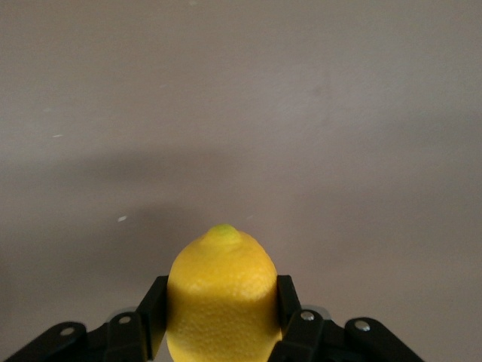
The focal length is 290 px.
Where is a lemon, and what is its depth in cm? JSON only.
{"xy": [221, 282], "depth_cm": 13.2}
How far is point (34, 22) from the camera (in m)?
0.264
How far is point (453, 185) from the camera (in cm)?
31.4
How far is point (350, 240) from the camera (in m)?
0.317
